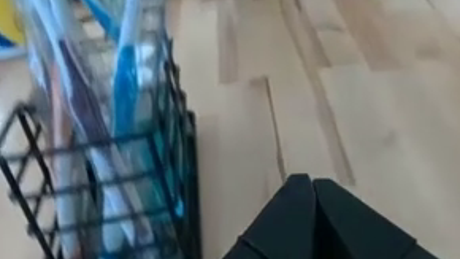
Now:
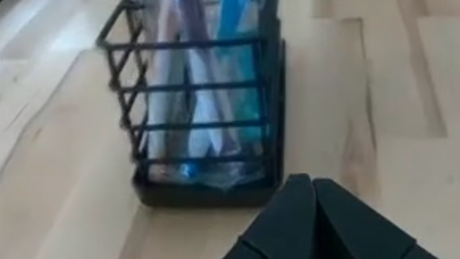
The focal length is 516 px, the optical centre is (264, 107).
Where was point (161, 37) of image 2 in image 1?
[57, 139]
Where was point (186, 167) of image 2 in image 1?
out of view
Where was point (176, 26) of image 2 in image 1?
[71, 126]
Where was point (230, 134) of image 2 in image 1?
[142, 223]
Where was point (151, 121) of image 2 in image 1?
[61, 222]
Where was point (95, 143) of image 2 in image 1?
[11, 248]
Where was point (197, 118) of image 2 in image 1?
[107, 212]
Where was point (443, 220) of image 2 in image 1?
out of view
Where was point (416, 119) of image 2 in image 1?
[327, 172]
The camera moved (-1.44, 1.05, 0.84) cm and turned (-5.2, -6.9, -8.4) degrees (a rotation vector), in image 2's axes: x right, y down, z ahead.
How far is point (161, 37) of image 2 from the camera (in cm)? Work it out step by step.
In image 1: (57, 139)
Lens distortion: small
With the camera's turn undone = (57, 139) rotated by (5.2, 6.9, 8.4) degrees = (127, 67)
Parallax in x = 127 − 161 = -34 px
Pixels from centre = 127 − 264 = -137 px
Depth = (focal length × move right − pixels from centre × move ahead) / parallax = (516 × (-1.44) − (-137) × 0.84) / (-34) = (-743.04 − (-115.08)) / (-34) = -627.96 / (-34) = 18.5 cm
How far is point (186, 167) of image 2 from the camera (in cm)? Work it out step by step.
In image 1: out of view, so can't triangulate
Depth ≈ 20.5 cm
